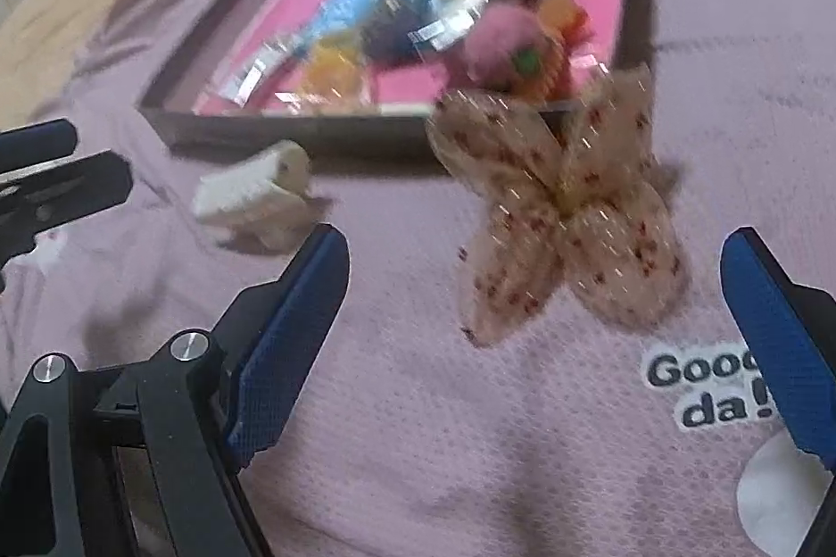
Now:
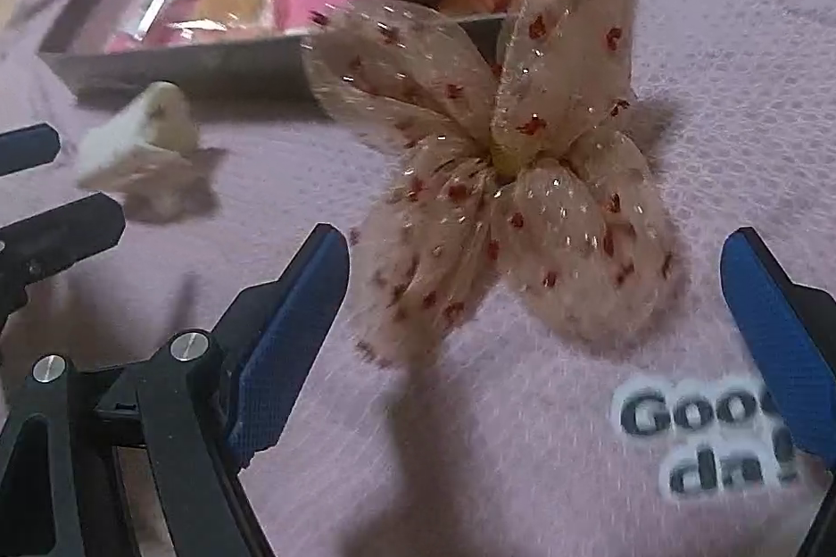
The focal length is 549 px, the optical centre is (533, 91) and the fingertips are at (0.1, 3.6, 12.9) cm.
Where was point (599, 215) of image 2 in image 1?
[632, 235]
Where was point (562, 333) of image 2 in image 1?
[605, 318]
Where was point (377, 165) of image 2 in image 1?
[478, 206]
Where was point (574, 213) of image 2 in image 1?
[616, 234]
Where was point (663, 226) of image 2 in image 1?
[673, 242]
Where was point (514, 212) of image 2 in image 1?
[574, 236]
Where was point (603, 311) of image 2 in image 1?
[634, 301]
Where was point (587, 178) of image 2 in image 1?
[623, 211]
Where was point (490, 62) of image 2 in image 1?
[557, 137]
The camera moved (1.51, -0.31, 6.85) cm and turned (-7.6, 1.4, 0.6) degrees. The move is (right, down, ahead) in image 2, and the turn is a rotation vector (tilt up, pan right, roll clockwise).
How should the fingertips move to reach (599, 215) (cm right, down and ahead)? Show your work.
In image 1: (632, 235)
Lens distortion: too large to triangulate
Depth by eye ≈ 11.8 cm
Right of the camera = (x - centre x) * depth / focal length = (599 - 533) * 11.8 / 549 = 1.4 cm
Down from the camera = (y - centre y) * depth / focal length = (215 - 91) * 11.8 / 549 = 2.7 cm
Offset = (right, down, depth) - fingertips = (1.4, 2.7, 11.8) - (0.1, 3.6, 12.9) = (1.3, -0.9, -1.1) cm
Between the fingers? maybe
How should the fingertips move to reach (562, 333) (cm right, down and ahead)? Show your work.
In image 1: (605, 318)
Lens distortion: significant, but it mostly cancels in the depth
Without the rotation = (605, 318) rotated by (7.6, -1.4, -0.6) degrees = (590, 236)
Disparity in y = 236 - 333 = -97 px
Pixels from centre = 236 - 91 = 145 px
Depth = (focal length * move down - pixels from centre * move ahead) / disparity = (549 * (-0.31) - 145 * 6.85) / (-97) = (-170.19 - 993.25) / (-97) = -1163.44 / (-97) = 12.0 cm
Right of the camera ≈ 0.7 cm
Down from the camera ≈ 5.7 cm
Offset = (right, down, depth) - fingertips = (0.7, 5.7, 12.0) - (0.1, 3.6, 12.9) = (0.6, 2.1, -0.9) cm
Between the fingers? maybe
